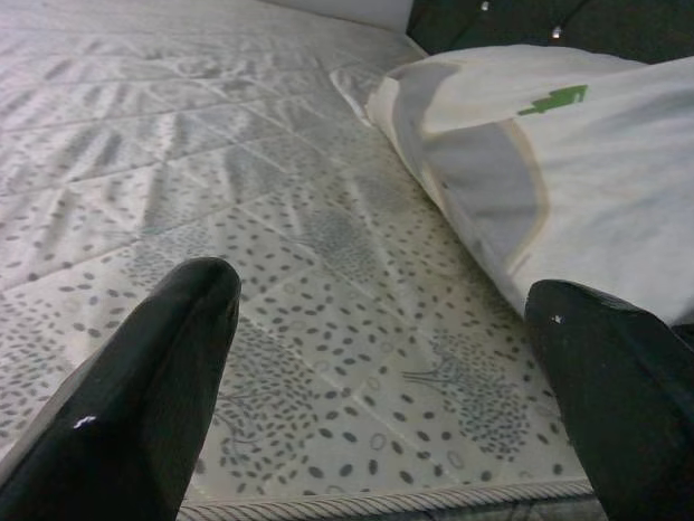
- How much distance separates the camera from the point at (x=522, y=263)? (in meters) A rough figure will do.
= 0.29
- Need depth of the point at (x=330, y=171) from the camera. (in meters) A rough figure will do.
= 0.52
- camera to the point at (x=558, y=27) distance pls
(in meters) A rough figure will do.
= 0.73
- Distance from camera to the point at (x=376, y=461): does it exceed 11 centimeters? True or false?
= True.
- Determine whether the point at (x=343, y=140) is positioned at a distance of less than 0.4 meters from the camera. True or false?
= False.
